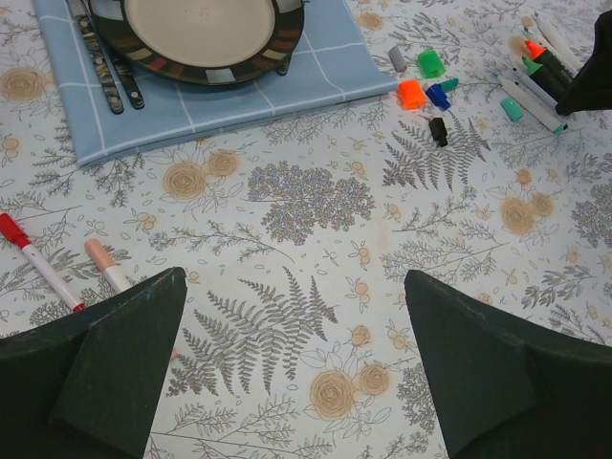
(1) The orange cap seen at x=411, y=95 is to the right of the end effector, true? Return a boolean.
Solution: true
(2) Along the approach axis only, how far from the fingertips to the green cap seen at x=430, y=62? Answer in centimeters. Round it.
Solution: 37 cm or so.
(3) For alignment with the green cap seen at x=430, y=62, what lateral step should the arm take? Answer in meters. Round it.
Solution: Best guess: 0.16 m right.
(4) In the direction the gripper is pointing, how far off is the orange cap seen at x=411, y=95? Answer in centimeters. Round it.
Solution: That'd be 32 cm.
